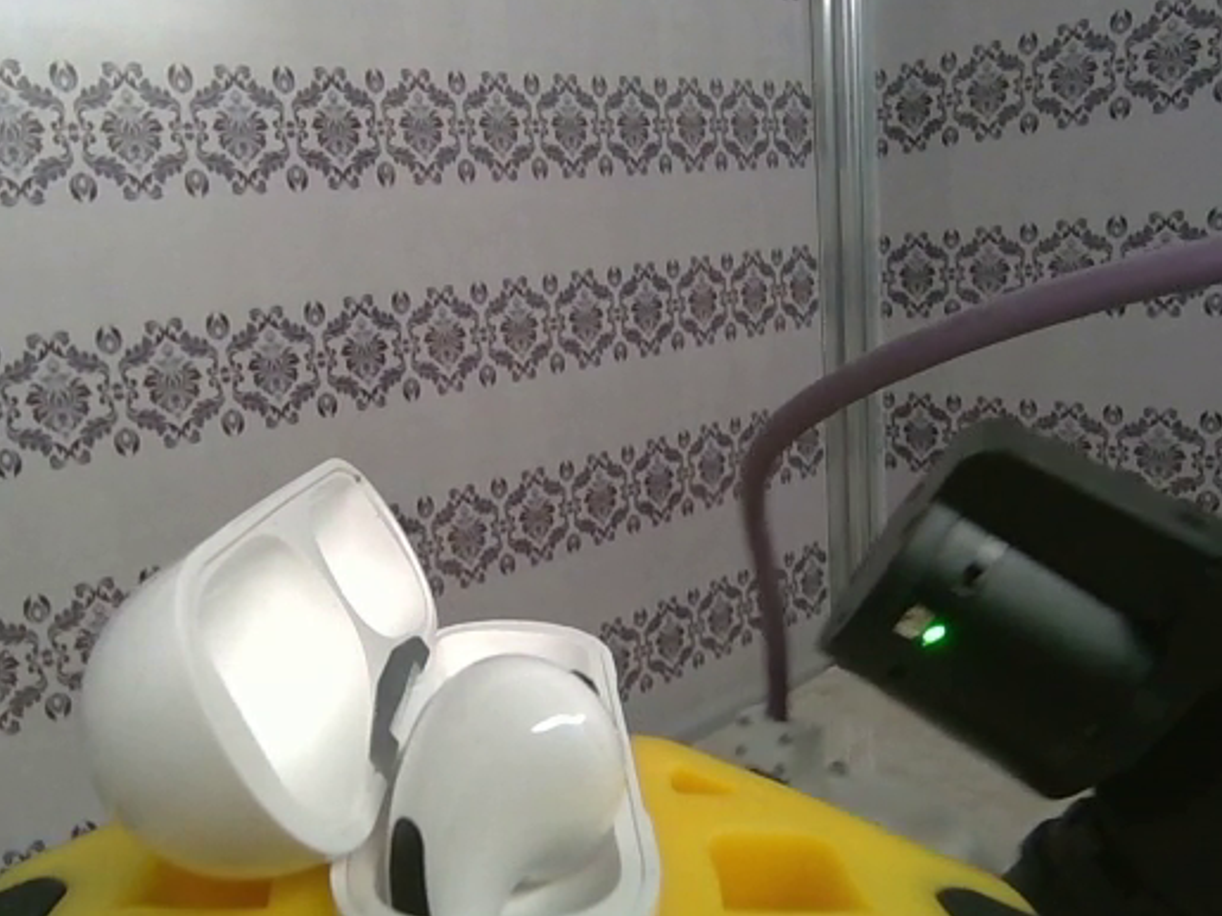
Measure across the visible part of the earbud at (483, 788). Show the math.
True span ≈ 1.5 cm
Endpoints: (400, 770), (613, 817)
Apparent span = √((613 − 400)² + (817 − 770)²) = 218 px
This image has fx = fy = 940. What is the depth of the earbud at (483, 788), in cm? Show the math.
Distance = focal length × true span / apparent span = 940 × 1.5 / 218 = 6.5 cm
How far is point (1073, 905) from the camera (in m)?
0.206
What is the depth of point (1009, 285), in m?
0.710
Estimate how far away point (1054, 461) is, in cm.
19.8
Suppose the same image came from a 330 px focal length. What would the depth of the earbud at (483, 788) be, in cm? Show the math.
Distance = focal length × true span / apparent span = 330 × 1.5 / 218 = 2.3 cm
